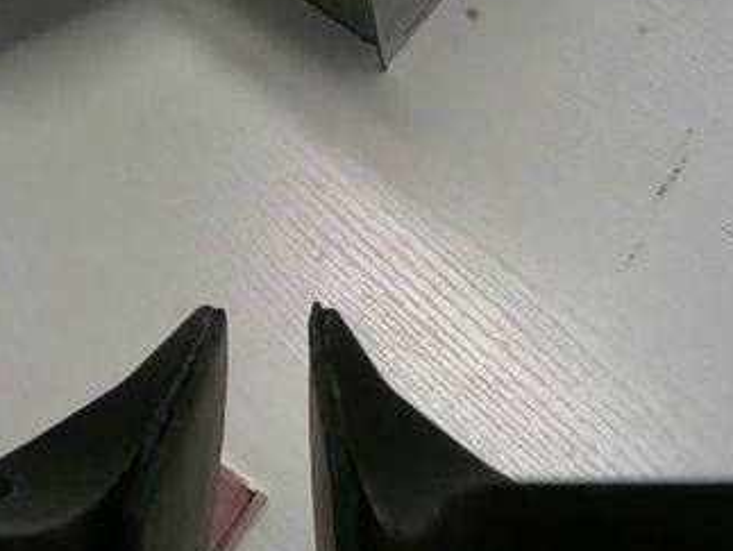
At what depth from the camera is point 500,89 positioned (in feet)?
1.25

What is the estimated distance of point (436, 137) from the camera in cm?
37.9

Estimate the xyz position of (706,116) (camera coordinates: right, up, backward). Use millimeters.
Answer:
(139, 65, -371)

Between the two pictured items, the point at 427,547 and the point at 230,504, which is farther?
the point at 230,504

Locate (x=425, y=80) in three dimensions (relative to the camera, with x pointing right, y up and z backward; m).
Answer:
(0.025, 0.085, -0.387)

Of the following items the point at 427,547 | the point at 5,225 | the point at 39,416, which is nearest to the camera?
the point at 427,547

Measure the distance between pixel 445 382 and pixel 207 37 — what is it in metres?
0.19

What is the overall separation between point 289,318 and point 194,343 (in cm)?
23.6

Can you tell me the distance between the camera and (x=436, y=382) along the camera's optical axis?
13.78 inches

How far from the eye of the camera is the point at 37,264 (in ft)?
1.24

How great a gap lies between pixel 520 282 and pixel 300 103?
123mm

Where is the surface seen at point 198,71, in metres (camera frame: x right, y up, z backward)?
(-0.077, 0.093, -0.398)

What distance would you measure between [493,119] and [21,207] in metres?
0.21

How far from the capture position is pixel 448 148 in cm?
37.7

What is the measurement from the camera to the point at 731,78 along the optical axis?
0.38 metres

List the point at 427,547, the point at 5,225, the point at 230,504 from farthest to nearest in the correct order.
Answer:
the point at 5,225 > the point at 230,504 > the point at 427,547

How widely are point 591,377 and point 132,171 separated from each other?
211 millimetres

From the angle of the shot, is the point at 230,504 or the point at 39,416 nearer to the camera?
the point at 230,504

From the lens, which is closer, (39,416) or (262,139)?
(39,416)

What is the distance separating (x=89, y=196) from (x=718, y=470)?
0.905 ft

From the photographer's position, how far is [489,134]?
1.237ft

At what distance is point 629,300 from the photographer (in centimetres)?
35.3

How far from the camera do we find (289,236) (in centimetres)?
37.2
